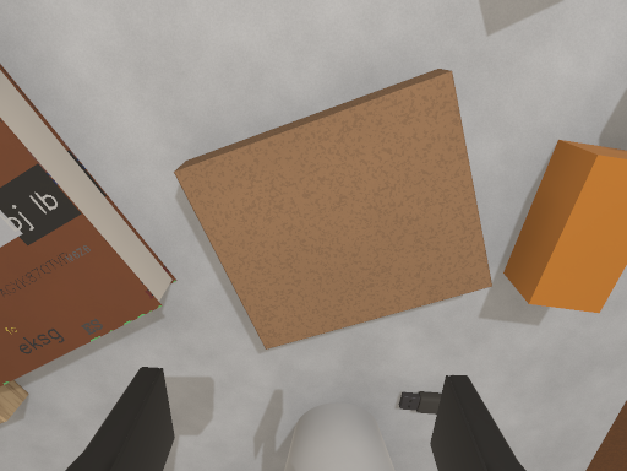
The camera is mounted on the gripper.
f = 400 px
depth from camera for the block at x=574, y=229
190 mm.
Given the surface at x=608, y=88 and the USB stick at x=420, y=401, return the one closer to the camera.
The surface at x=608, y=88.
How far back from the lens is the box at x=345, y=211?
196 mm.
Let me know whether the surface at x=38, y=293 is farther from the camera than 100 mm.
Yes.
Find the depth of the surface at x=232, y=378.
273 mm.
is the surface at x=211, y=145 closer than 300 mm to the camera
Yes.
